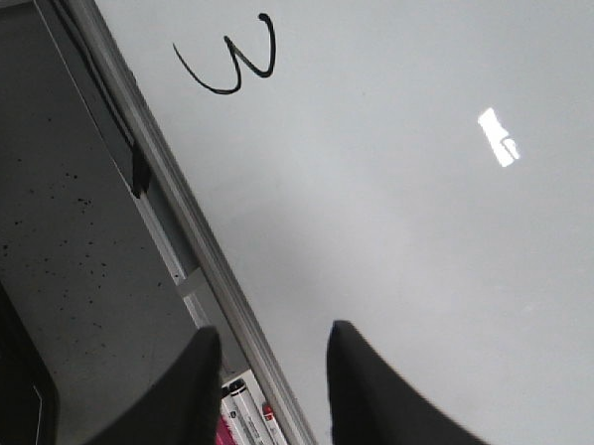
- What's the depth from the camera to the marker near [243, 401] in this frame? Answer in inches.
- 17.9 inches
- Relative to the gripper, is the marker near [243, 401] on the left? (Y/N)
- Y
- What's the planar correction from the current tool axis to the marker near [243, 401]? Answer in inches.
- left 1.2 inches, down 9.4 inches
